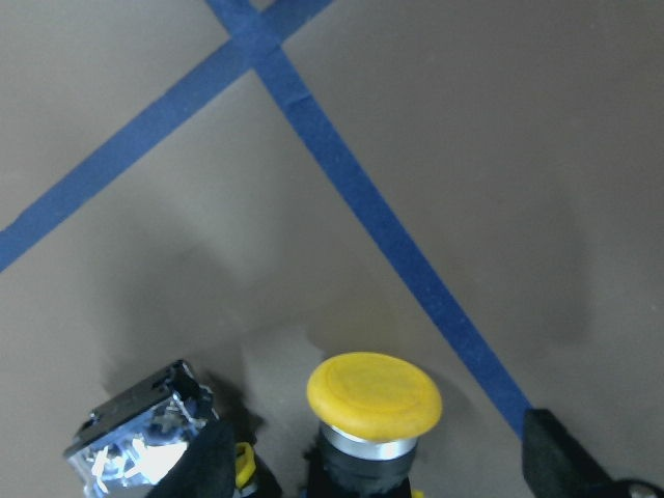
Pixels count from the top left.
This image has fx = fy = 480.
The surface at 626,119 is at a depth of 14 centimetres.
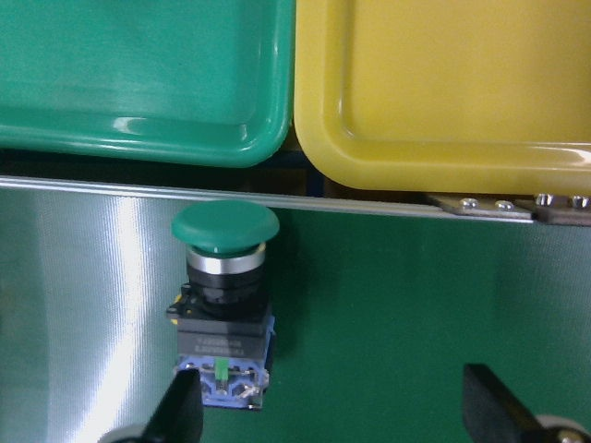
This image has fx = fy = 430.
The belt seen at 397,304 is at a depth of 18 centimetres.
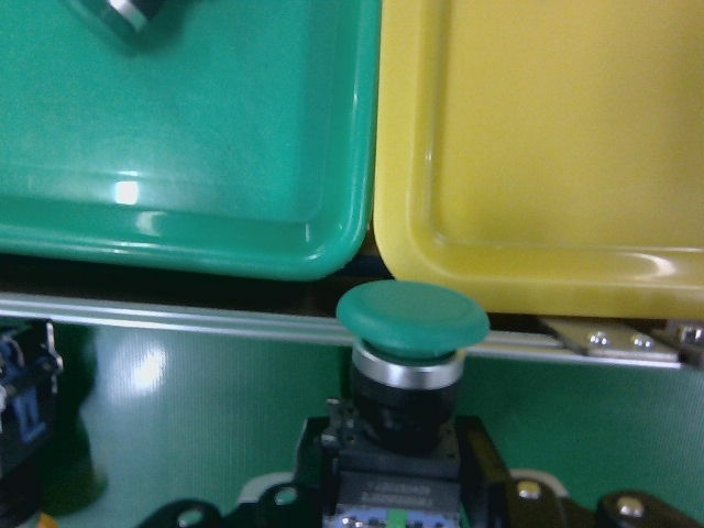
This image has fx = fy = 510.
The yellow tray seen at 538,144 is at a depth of 22 centimetres.
